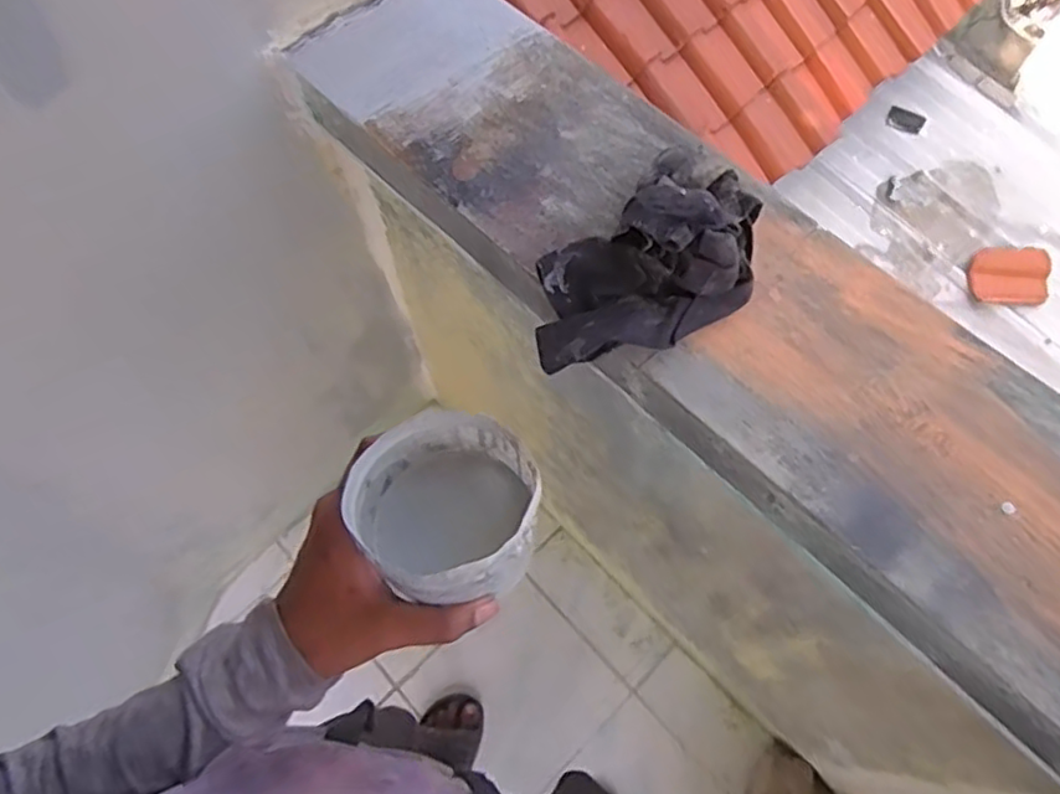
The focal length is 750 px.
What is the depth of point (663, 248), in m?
0.59
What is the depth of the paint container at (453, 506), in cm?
38.9
